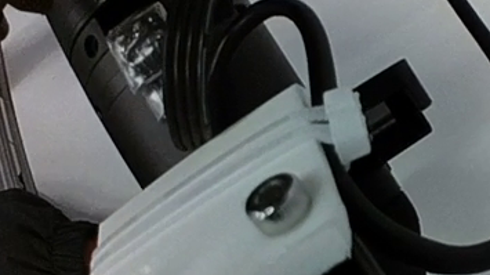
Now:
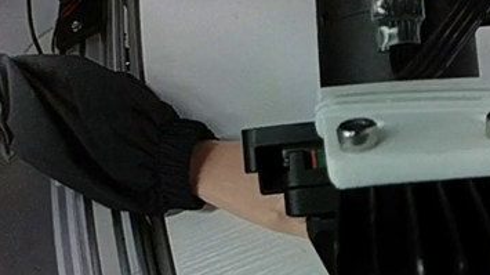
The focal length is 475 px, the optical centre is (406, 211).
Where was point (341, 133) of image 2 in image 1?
moved
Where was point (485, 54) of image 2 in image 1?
[366, 43]
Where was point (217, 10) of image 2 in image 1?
hidden
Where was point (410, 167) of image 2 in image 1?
moved
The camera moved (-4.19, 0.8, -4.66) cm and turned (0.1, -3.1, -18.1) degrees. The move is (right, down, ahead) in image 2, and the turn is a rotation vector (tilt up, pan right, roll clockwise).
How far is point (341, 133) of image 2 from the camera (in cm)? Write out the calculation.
In image 1: it moved, so can't triangulate
Depth: about 7.6 cm
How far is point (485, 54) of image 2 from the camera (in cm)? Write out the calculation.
In image 1: (366, 43)
Lens distortion: too large to triangulate
Depth: about 42.0 cm
